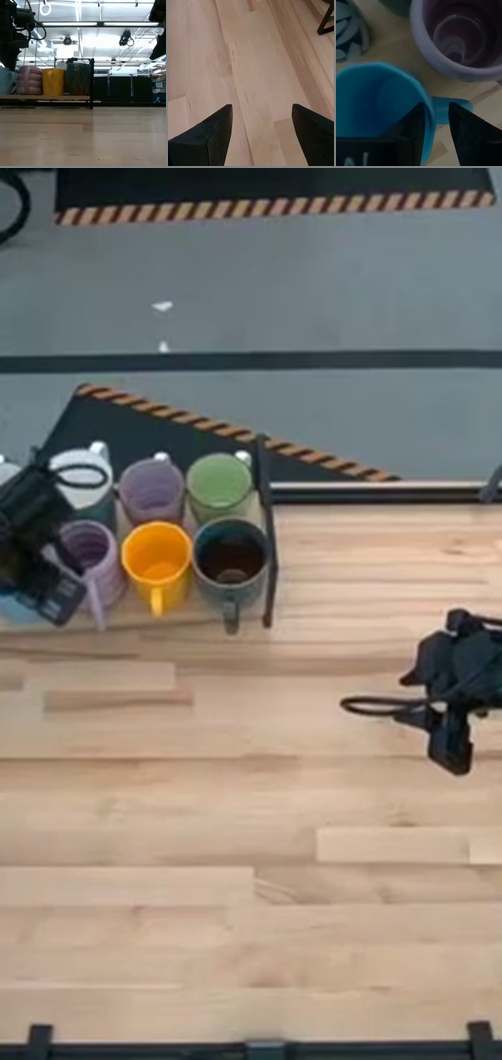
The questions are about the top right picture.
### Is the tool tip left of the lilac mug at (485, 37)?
yes

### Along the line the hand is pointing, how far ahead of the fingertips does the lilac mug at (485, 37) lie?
around 97 millimetres

